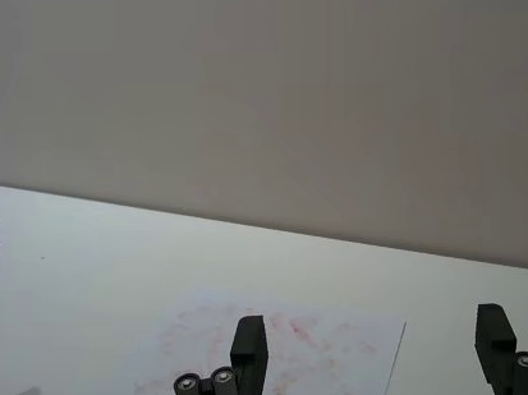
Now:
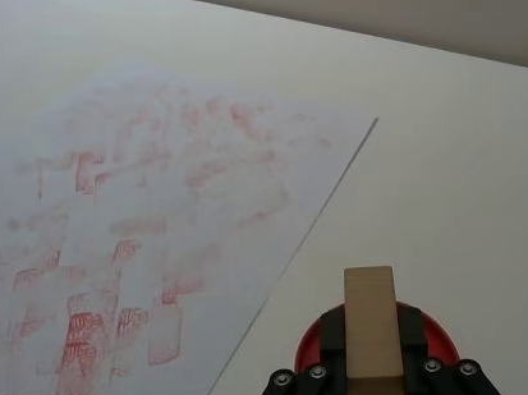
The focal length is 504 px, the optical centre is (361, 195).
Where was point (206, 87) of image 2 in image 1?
[265, 304]
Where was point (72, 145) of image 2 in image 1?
[173, 365]
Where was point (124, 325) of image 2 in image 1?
out of view
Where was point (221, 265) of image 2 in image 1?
out of view
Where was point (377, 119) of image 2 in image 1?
[405, 323]
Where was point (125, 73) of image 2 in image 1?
[198, 296]
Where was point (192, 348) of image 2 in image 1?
out of view
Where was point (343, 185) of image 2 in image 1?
[392, 384]
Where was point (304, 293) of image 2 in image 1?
out of view
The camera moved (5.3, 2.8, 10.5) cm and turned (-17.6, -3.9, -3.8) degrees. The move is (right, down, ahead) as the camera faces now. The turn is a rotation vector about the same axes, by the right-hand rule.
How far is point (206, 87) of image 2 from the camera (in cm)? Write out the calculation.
Match in image 1: (265, 304)
Lens distortion: small
With the camera's turn undone = (265, 304) rotated by (17.6, 3.9, 3.8) degrees = (300, 142)
Shift in x = 300 − 206 = 94 px
Pixels from centre = 300 − 361 = -61 px
Depth = (focal length × move right − pixels from centre × move ahead) ÷ shift = (504 × 5.3 − (-61) × 10.5) ÷ 94 = (2671.2 − (-640.5)) ÷ 94 = 3311.7 ÷ 94 = 35.2 cm
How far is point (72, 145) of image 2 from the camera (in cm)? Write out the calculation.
Match in image 1: (173, 365)
Lens distortion: small
With the camera's turn undone = (173, 365) rotated by (17.6, 3.9, 3.8) degrees = (214, 192)
Shift in x = 214 − 72 = 142 px
Pixels from centre = 214 − 361 = -147 px
Depth = (focal length × move right − pixels from centre × move ahead) ÷ shift = (504 × 5.3 − (-147) × 10.5) ÷ 142 = (2671.2 − (-1543.5)) ÷ 142 = 4214.7 ÷ 142 = 29.7 cm
